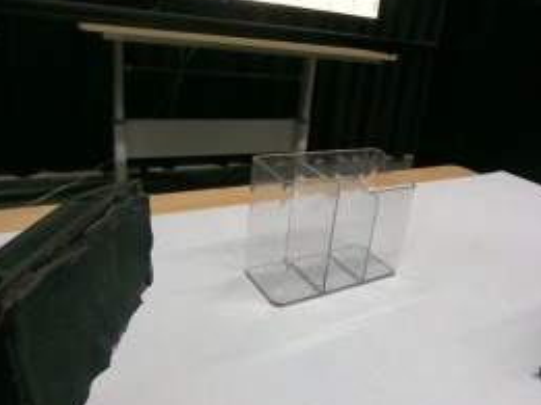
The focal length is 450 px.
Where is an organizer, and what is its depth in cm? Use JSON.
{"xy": [328, 208], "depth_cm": 33.3}
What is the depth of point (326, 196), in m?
0.33
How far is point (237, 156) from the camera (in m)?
2.43
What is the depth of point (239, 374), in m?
0.27
